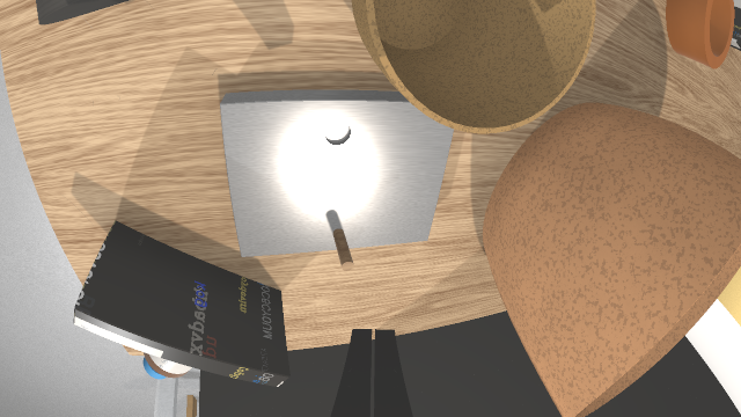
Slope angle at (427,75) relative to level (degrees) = 78
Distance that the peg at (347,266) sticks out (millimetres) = 32
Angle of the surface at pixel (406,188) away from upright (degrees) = 90
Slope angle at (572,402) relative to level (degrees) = 90
